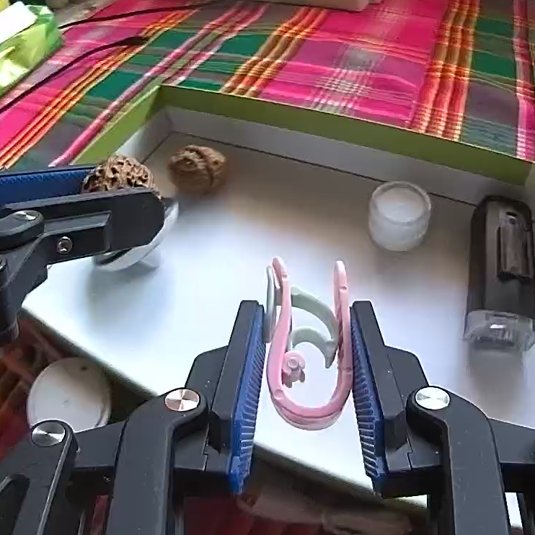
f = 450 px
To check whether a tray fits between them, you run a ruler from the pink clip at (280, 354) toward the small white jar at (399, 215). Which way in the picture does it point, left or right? right
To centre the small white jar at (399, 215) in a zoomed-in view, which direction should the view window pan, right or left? right
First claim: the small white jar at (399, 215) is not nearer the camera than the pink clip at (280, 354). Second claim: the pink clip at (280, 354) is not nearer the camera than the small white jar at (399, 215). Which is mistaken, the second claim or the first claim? the second claim
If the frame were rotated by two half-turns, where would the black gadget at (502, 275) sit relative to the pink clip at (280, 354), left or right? right
